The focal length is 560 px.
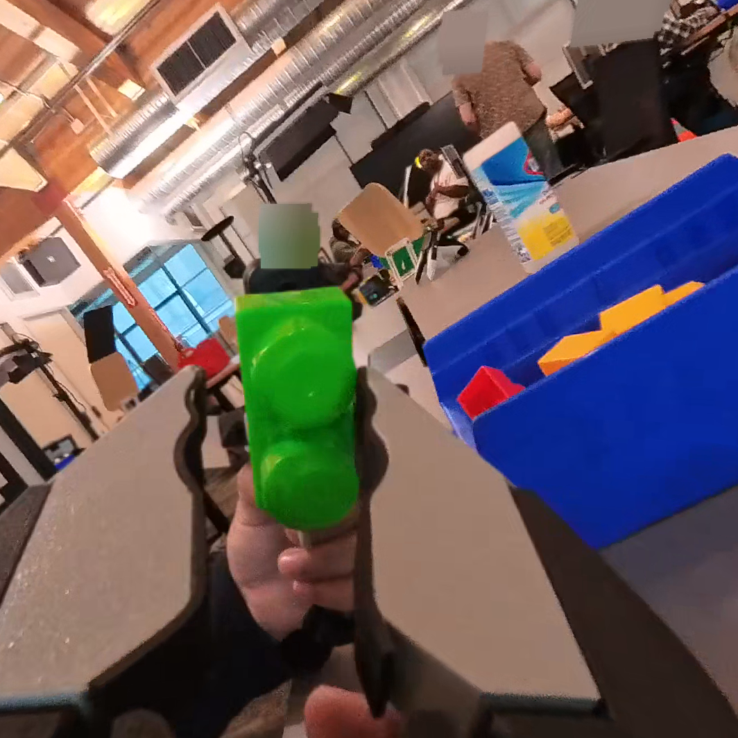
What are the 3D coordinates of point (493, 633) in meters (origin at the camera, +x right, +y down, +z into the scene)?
(0.015, 0.034, 0.070)

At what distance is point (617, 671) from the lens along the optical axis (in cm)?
6.8

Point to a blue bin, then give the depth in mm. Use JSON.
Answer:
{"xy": [698, 422], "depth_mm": 285}

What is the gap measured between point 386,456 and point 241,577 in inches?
8.70

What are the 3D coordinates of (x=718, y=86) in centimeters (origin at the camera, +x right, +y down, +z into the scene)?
(211.7, -172.2, 413.4)

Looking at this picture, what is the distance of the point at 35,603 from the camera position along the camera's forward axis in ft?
0.209

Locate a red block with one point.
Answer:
(485,389)

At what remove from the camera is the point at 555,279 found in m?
0.472

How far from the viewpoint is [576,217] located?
117.1 cm

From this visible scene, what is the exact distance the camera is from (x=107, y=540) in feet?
0.246

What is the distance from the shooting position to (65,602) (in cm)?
6.4

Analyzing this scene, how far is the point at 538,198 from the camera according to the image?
91.2 cm

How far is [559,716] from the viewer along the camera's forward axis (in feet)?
0.203
